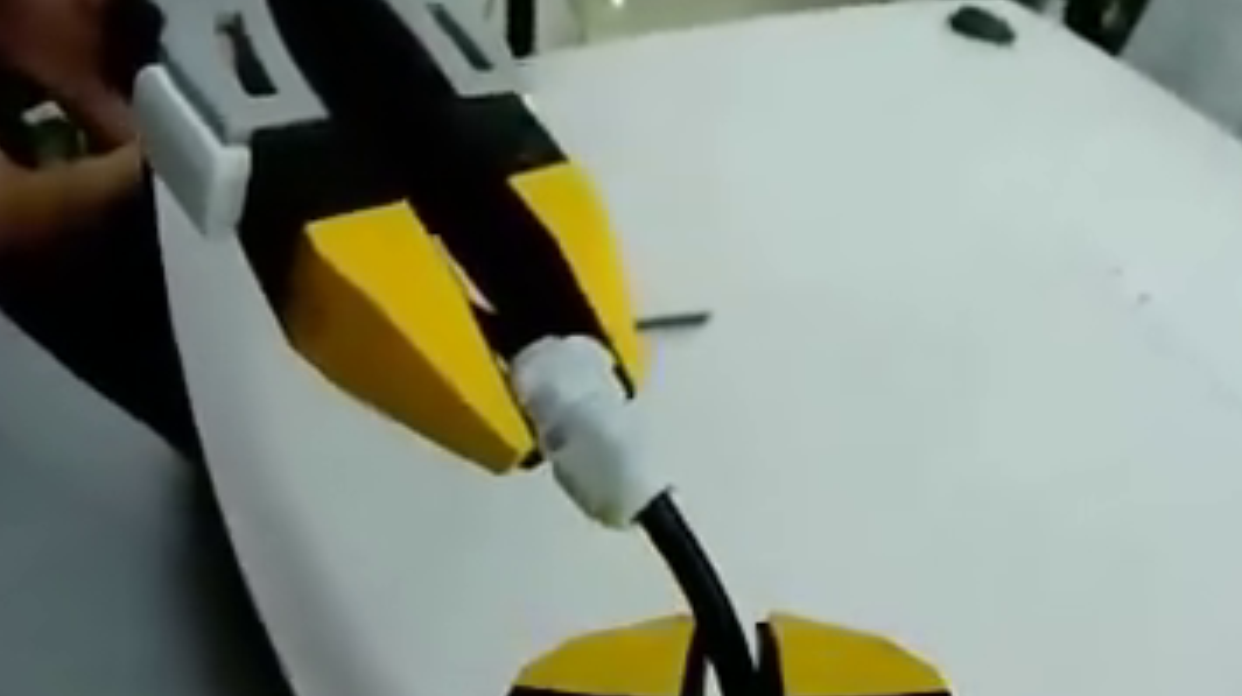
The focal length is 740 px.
The estimated width of the gland near (572, 421) is 0.6 inches.
Based on the photo, the length of the gland near (572, 421) is estimated at 1.3 inches.
